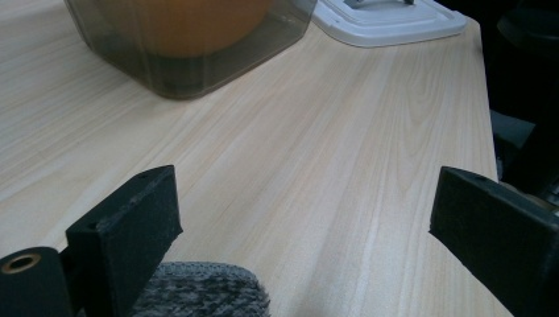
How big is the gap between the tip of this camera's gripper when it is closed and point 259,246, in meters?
0.060

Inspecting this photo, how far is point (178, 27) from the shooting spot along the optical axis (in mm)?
175

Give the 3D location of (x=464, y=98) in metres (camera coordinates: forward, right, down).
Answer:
(0.290, 0.189, -0.062)

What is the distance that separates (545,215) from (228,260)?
12.5 centimetres

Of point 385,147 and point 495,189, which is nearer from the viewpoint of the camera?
point 495,189

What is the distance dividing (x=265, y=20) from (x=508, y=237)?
0.225 metres

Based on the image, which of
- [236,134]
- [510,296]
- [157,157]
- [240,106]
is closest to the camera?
[510,296]

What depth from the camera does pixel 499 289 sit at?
0.228 feet

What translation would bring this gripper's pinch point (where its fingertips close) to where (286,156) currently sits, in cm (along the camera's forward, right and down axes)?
(8.5, -0.5, -0.9)

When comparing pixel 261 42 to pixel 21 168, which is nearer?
pixel 21 168

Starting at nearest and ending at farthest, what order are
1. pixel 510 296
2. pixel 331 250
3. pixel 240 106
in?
pixel 510 296 → pixel 331 250 → pixel 240 106

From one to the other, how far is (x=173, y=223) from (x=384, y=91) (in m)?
0.242

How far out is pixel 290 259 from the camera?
15.1 centimetres

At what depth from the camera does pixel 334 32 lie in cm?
32.6

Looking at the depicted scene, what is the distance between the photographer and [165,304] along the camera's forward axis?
0.110m

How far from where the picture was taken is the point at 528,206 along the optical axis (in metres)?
0.065

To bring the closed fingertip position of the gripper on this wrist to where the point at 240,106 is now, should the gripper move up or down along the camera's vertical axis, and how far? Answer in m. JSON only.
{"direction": "up", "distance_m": 0.049}

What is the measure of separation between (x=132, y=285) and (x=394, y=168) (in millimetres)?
186

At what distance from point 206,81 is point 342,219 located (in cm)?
14.2

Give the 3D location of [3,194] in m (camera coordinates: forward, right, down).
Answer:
(0.148, -0.144, 0.019)

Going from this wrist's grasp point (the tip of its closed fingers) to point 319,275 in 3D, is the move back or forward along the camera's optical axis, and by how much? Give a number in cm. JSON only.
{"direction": "forward", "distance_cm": 3.5}

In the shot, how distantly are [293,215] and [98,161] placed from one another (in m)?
0.121

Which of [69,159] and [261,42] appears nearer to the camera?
[69,159]

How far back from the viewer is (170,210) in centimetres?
8.7

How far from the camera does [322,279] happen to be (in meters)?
0.147

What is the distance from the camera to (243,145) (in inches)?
7.81

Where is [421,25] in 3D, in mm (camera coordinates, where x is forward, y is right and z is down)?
(361, 180, -169)
